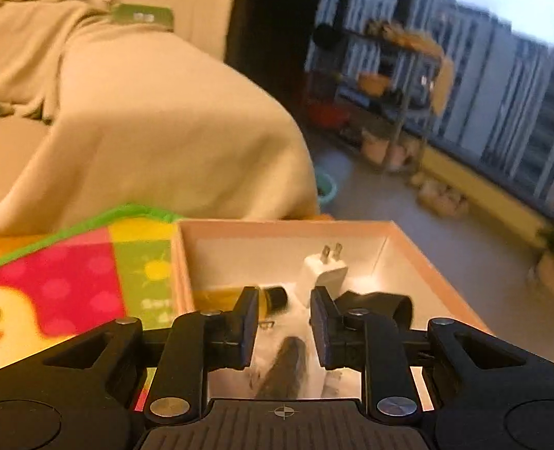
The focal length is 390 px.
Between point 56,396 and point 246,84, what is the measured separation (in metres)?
0.445

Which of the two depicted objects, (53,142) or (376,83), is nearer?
(53,142)

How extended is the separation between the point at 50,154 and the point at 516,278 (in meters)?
1.797

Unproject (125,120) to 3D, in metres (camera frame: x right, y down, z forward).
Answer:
(-0.140, -0.095, 0.328)

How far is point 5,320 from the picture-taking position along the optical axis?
0.760ft

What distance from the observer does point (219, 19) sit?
0.641m

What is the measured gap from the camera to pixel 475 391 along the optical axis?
62mm

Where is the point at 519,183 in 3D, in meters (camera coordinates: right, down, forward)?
(1.467, -0.232, 1.995)

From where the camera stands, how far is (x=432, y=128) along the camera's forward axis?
218.7 centimetres

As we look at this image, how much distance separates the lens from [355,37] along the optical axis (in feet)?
7.850

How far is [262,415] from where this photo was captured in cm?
6.2

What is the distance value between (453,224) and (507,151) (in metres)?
0.762

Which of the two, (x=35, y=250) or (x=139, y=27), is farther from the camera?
(x=139, y=27)

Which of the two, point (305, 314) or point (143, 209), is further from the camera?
point (143, 209)

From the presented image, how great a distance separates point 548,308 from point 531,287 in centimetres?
13.9

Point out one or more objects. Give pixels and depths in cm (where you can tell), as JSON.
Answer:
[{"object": "white charger", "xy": [326, 274], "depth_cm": 30.8}, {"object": "pink box", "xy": [419, 263], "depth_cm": 30.8}, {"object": "clear bag", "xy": [286, 364]}, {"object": "colourful mat", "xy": [40, 290], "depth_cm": 26.8}]

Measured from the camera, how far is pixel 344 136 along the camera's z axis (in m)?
2.523

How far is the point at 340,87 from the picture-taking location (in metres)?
2.769
